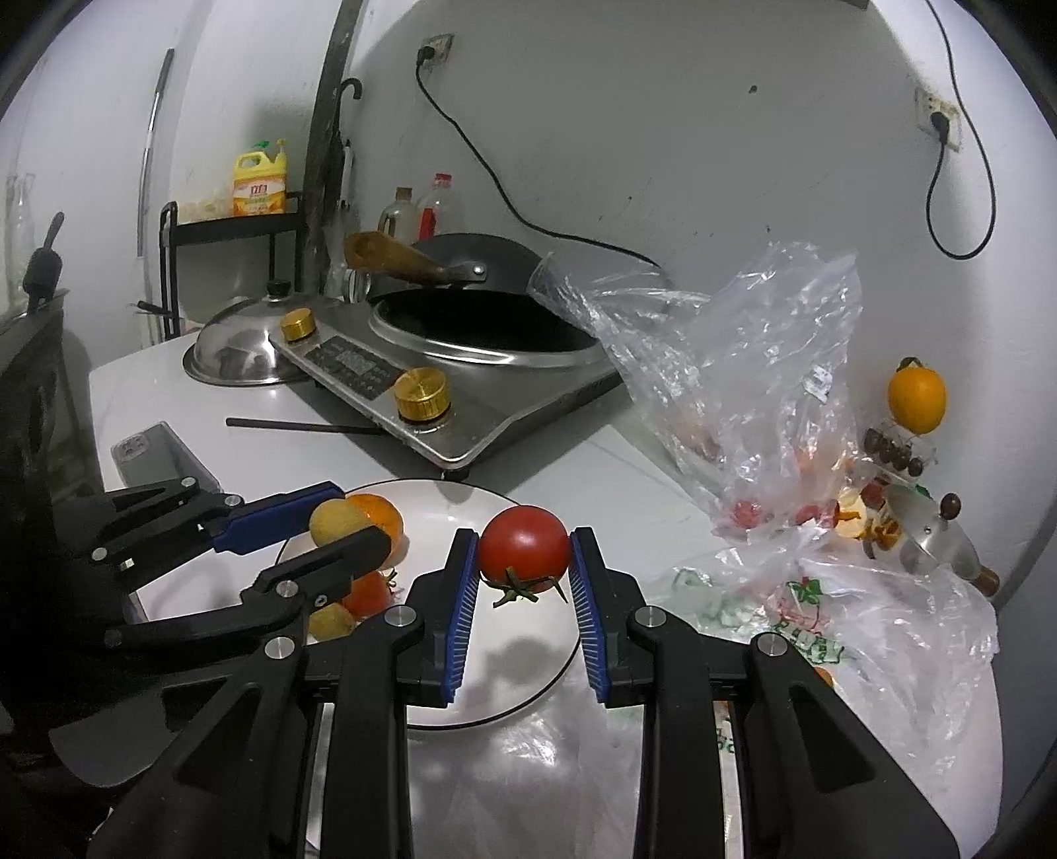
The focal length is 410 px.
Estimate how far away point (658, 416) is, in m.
0.399
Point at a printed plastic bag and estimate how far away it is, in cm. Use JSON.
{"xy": [735, 377], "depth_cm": 31.3}
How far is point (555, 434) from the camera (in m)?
0.437
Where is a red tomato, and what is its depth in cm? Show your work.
Pixel: (526, 538)
Endpoints: (518, 506), (527, 582)
Apparent span = sqrt((527 - 518)^2 + (582 - 506)^2) = 77 px
Physical span: about 2.3 cm
Distance from the camera = focal length * physical span / apparent span = 410 * 2.3 / 77 = 12.2 cm
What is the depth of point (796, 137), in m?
0.385
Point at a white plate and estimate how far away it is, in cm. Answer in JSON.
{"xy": [522, 645], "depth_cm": 20.3}
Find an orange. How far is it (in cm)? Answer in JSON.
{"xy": [380, 508], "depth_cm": 23.0}
